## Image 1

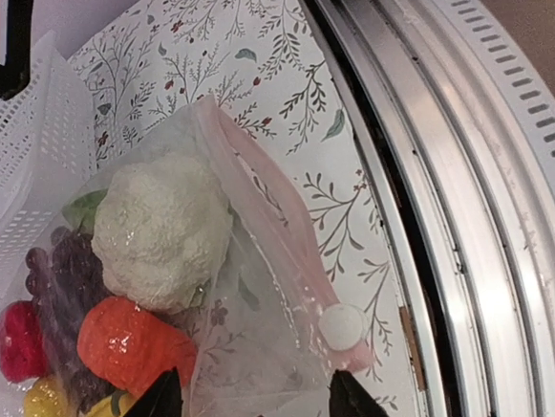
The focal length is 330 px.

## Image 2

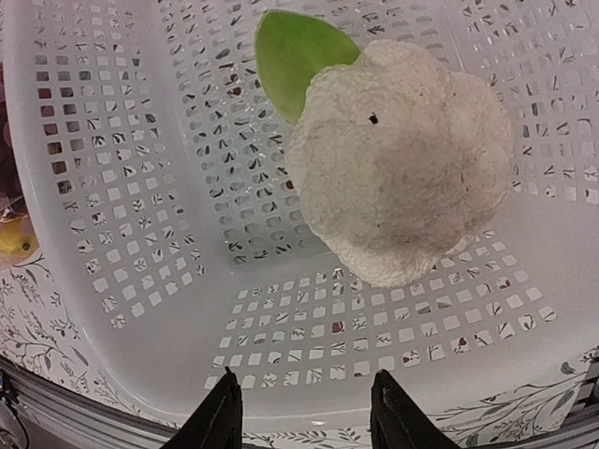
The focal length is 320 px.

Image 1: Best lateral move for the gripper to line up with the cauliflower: left.
